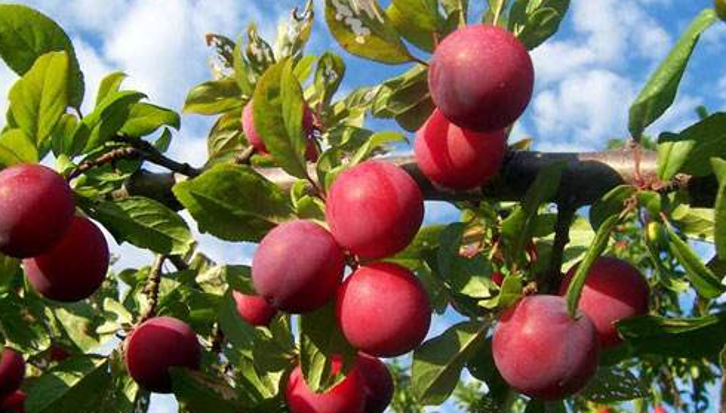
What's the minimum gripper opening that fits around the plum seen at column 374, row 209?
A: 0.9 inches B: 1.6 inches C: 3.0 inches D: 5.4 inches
B
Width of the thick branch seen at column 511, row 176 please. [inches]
0.7 inches
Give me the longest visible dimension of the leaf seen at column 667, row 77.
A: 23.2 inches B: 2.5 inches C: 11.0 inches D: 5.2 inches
B
